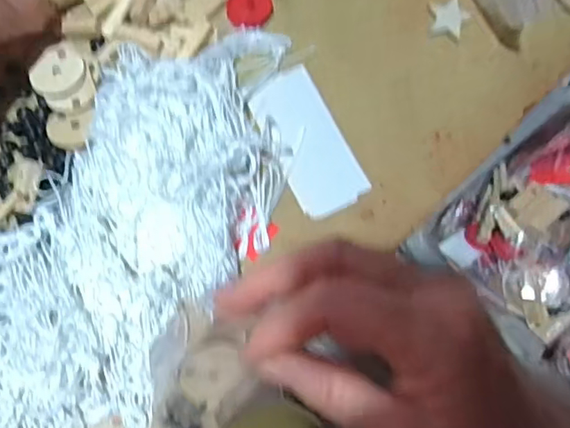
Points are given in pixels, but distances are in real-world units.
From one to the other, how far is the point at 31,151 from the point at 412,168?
0.773ft

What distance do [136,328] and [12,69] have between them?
191mm

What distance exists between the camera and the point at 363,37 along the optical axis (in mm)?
381

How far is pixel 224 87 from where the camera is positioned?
339 mm

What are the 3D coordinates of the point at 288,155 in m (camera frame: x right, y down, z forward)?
(-0.001, -0.034, 0.346)

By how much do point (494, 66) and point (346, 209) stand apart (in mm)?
130

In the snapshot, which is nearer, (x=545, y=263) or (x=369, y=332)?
(x=369, y=332)

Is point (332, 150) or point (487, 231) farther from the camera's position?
point (487, 231)

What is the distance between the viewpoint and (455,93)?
1.222ft

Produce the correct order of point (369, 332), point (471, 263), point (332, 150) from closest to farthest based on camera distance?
point (369, 332), point (332, 150), point (471, 263)

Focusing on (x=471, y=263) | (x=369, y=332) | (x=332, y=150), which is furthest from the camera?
(x=471, y=263)

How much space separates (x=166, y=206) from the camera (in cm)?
29.1

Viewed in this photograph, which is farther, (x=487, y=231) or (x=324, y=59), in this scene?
(x=487, y=231)

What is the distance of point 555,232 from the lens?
0.49 m

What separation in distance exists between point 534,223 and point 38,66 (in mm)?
379

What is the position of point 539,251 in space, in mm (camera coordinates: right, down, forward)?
(204, 36, 490)

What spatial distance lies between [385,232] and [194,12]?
7.23 inches

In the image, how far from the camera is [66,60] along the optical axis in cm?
33.7

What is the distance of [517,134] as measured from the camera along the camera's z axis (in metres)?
0.42

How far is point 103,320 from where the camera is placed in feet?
0.95

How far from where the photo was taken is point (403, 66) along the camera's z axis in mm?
377

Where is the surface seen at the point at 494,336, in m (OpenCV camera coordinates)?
(0.068, 0.043, 0.190)

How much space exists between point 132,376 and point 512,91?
288 millimetres
